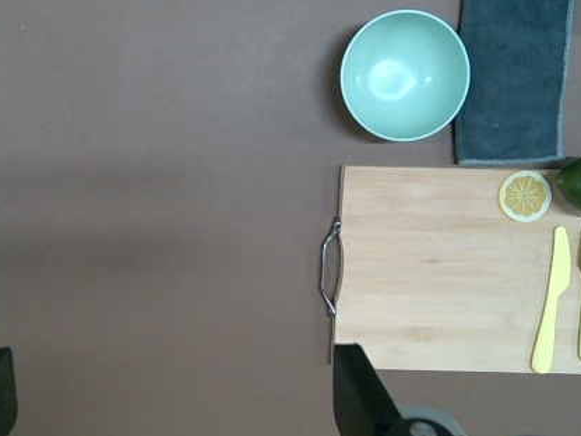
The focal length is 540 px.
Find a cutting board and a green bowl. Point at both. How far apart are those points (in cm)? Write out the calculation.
Cutting board: pixel (442, 280), depth ≈ 61.4 cm
Green bowl: pixel (405, 64), depth ≈ 58.6 cm
Offset across the image ≈ 24.6 cm
Depth offset = 61.4 − 58.6 = 2.8 cm
Distance = √(offset across the image² + depth offset²) = √(24.6² + 2.8²) = 24.8 cm
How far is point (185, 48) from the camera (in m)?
0.60
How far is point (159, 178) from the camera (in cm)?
61.2
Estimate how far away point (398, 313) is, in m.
0.62
